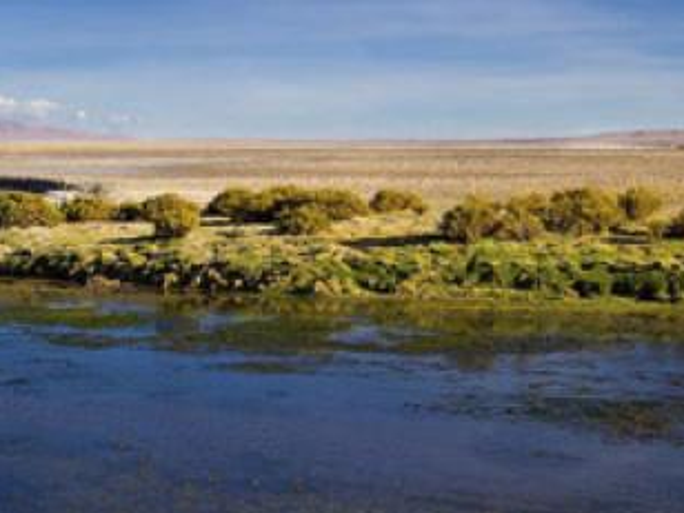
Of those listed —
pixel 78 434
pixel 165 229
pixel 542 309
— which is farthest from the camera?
pixel 165 229

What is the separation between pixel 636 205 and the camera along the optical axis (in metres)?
37.2

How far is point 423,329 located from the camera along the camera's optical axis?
23199mm

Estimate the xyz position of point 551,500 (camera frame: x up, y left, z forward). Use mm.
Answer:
(-2618, -2230, 12859)

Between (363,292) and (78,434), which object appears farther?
(363,292)

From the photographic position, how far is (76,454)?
47.0 feet

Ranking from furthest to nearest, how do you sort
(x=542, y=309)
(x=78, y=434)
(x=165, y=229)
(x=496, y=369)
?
(x=165, y=229), (x=542, y=309), (x=496, y=369), (x=78, y=434)

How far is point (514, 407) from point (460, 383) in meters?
1.63

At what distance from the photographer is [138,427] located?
1567 centimetres

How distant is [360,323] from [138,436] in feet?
30.8

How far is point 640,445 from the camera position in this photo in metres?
15.1

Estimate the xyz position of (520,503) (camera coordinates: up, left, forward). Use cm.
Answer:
(-263, -189, 1276)

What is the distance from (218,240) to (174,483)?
21.7 meters

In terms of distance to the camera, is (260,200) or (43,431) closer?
(43,431)

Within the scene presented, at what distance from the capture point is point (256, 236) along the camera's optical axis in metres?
36.0

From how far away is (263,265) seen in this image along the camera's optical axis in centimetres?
2941

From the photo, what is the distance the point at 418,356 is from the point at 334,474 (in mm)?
7054

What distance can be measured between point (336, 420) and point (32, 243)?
20.5m

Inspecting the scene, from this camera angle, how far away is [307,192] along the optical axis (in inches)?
1659

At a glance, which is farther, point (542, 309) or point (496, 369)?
point (542, 309)

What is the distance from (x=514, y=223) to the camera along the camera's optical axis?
113 ft

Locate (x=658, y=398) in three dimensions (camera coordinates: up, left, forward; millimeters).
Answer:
(-2068, -4603, 17588)

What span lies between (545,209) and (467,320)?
43.3ft
